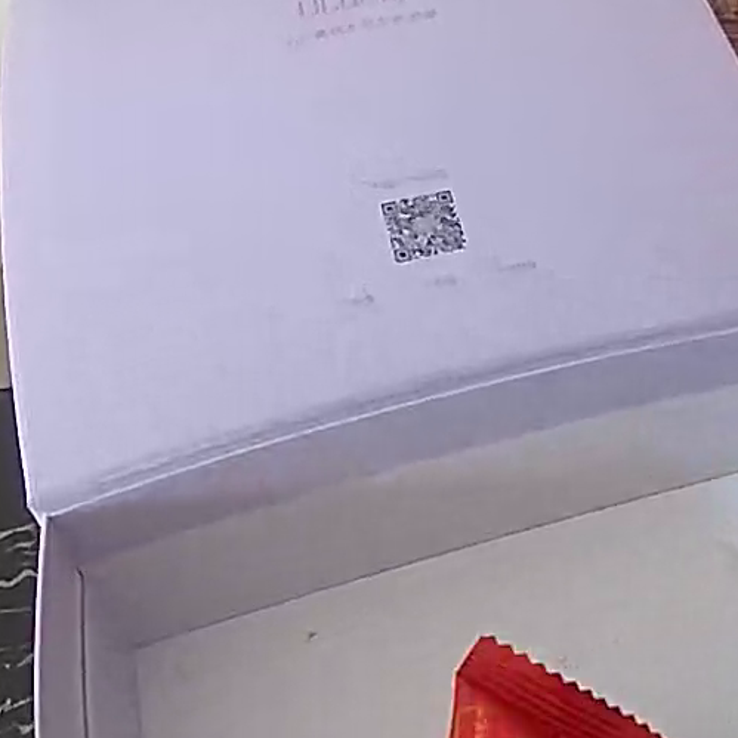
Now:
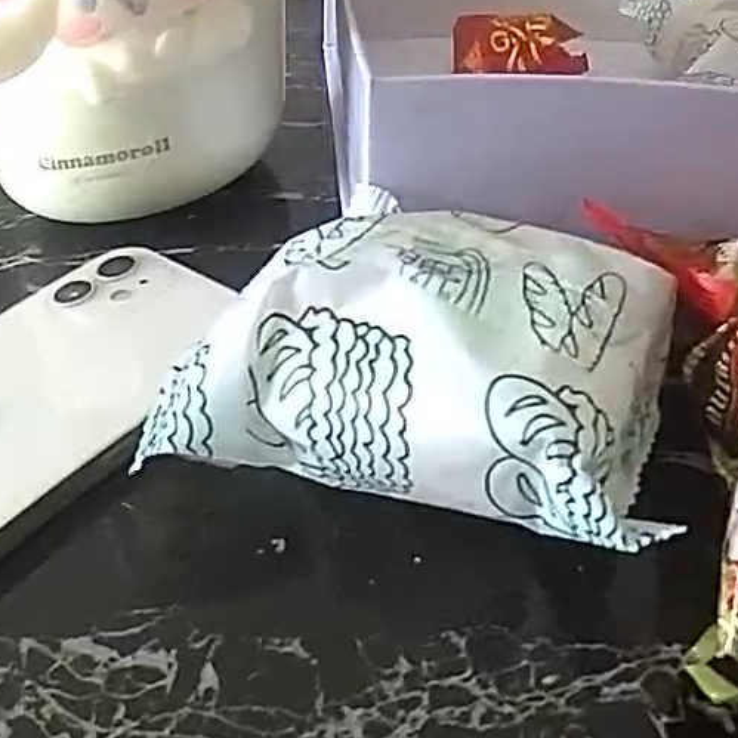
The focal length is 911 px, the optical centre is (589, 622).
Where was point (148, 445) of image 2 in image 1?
out of view
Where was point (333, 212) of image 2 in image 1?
out of view
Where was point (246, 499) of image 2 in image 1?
out of view
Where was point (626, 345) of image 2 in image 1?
out of view
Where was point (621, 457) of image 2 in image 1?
out of view
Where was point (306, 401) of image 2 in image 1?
out of view
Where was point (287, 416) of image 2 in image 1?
out of view
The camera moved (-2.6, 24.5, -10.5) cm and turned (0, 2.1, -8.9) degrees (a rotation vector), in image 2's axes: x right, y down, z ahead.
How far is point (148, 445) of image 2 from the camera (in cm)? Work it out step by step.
In image 1: out of view, so can't triangulate
Depth: about 15.0 cm
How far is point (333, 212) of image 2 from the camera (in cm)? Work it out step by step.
In image 1: out of view, so can't triangulate
Depth: about 24.1 cm
